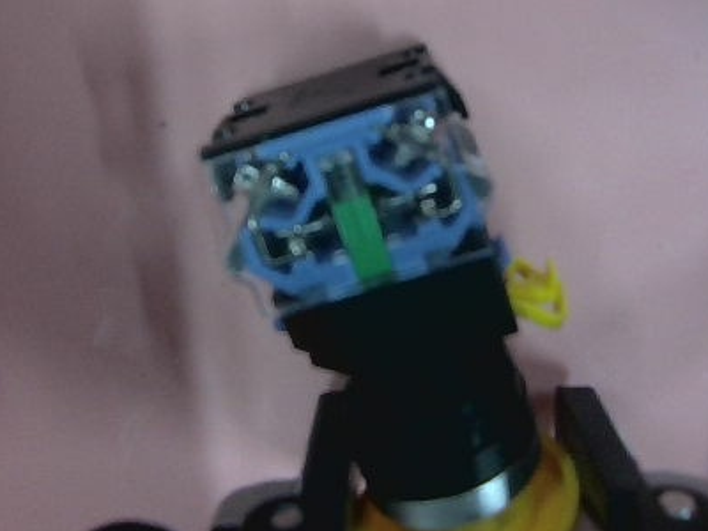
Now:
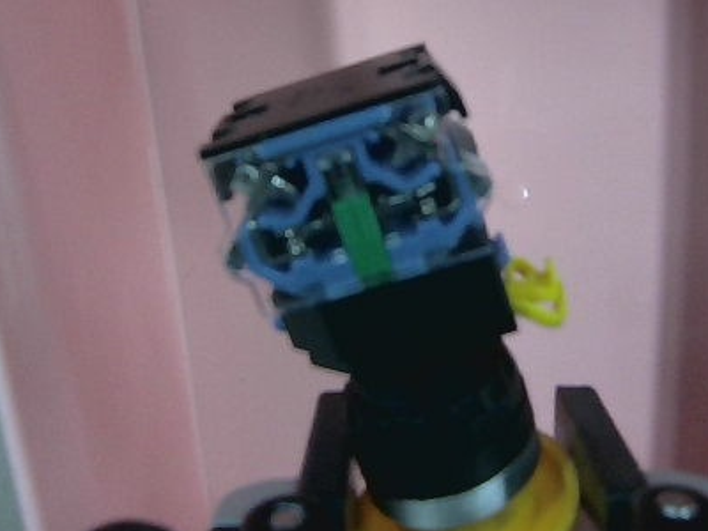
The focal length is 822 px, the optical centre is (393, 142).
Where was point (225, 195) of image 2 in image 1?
on the gripper
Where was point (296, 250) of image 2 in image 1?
moved
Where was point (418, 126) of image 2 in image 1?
moved
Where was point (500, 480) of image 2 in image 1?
moved
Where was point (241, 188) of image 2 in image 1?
moved
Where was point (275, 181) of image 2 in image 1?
moved
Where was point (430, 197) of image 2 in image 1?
moved
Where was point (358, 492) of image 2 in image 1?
moved
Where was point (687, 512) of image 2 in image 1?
on the gripper
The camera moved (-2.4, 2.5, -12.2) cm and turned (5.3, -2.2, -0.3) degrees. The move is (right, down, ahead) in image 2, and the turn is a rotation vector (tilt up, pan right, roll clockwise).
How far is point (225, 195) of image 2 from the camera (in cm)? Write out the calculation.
Same point in image 1: it moves with the camera, so can't triangulate
Depth by eye ≈ 11.0 cm
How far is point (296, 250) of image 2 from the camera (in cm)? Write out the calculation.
Same point in image 1: it moved, so can't triangulate
Depth by eye ≈ 10.9 cm
